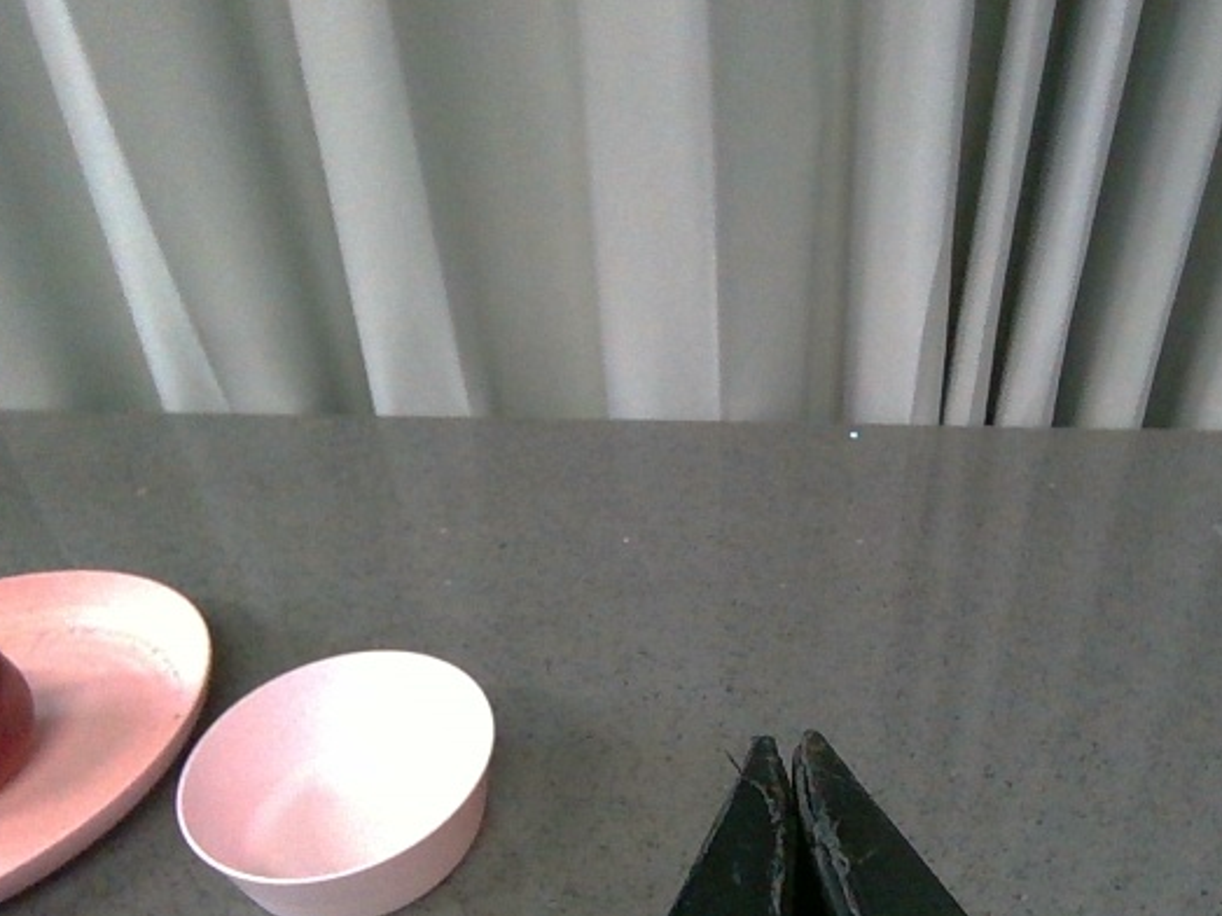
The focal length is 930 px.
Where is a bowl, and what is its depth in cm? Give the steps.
Position in the image: (330, 795)
Edge pixels: (178, 787), (484, 787)
Size in pixels = 484 - 178 = 306 px
True size: about 11.9 cm
Depth = focal length * true size / size in pixels = 930 * 11.9 / 306 = 36.2 cm
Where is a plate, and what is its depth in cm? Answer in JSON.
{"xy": [108, 646], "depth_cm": 48.9}
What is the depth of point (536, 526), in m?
0.596
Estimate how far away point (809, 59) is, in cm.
58.5
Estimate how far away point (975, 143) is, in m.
0.596
